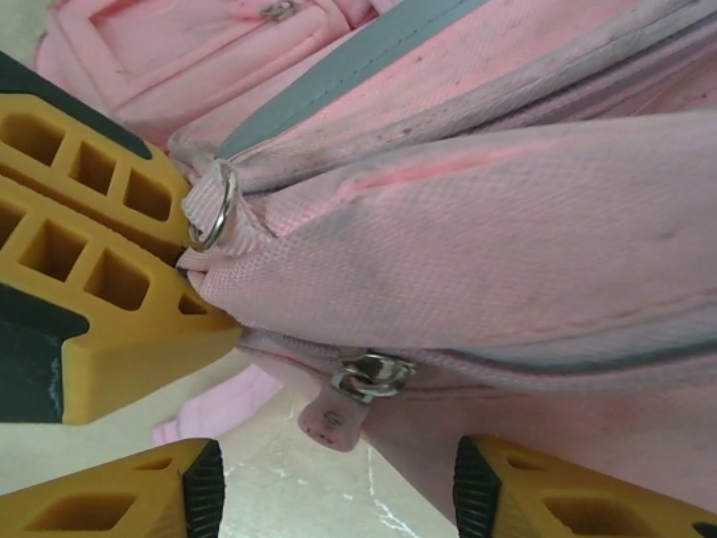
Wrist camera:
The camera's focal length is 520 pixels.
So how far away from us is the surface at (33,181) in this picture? approx. 3.6 in
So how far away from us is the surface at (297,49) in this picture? approx. 10.0 in
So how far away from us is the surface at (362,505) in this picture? approx. 10.0 in
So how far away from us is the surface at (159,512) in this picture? approx. 2.5 in
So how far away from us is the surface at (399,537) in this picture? approx. 9.8 in
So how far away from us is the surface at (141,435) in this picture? approx. 11.3 in
